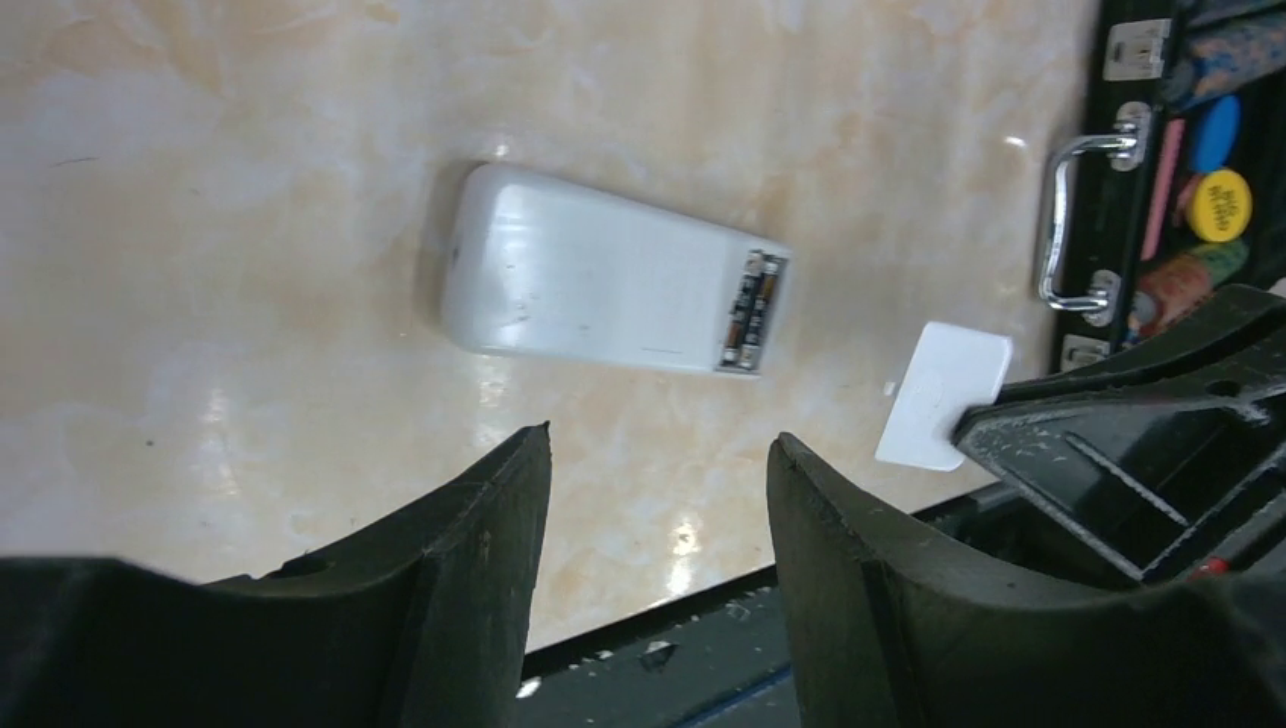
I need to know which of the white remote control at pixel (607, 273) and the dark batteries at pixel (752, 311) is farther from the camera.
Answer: the dark batteries
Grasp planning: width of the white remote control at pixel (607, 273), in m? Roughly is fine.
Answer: 0.05 meters
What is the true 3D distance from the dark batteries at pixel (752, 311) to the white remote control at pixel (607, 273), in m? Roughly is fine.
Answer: 0.07 meters
